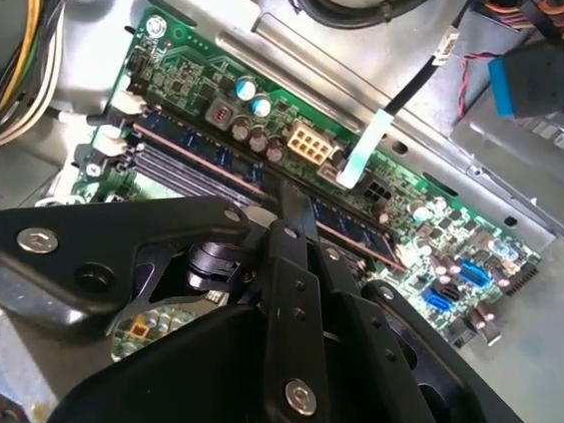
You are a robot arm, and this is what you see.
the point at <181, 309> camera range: 23.0 cm
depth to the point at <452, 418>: 8.8 cm
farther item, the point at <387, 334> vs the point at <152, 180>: the point at <152, 180>
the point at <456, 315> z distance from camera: 24.6 cm
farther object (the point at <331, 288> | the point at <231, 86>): the point at <231, 86>
